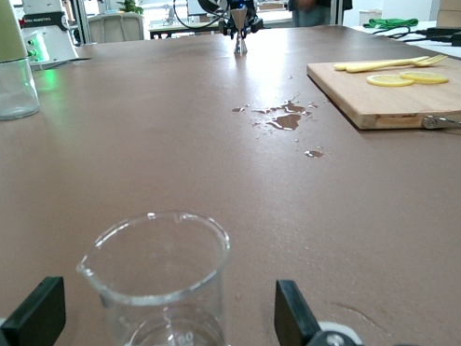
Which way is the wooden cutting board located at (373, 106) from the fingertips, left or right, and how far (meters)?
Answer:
0.20 meters right
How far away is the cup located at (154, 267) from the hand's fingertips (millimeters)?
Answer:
38 millimeters
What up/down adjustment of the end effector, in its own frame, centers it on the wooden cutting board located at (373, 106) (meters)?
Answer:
0.08 meters up
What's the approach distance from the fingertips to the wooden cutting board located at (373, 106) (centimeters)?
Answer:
23 centimeters
